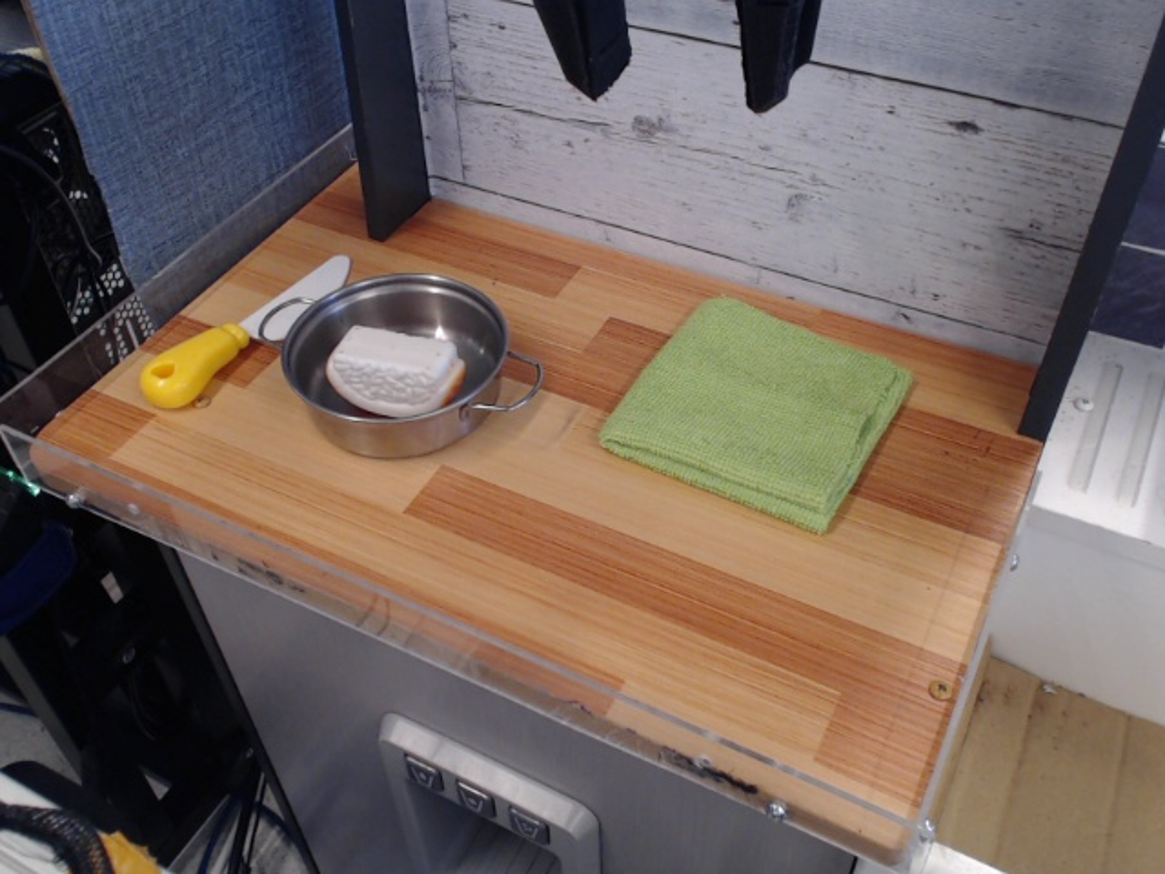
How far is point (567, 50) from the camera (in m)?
0.325
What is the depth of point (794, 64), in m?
0.320
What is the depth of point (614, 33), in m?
0.337
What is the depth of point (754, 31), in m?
0.292
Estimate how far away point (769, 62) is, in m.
0.297
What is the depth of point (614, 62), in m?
0.341
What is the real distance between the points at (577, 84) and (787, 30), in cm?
7.1
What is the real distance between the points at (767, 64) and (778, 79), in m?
0.005
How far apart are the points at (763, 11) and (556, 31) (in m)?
0.065
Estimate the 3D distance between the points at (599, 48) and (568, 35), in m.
0.015
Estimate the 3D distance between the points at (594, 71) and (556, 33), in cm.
1.7
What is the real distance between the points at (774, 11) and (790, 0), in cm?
0.5
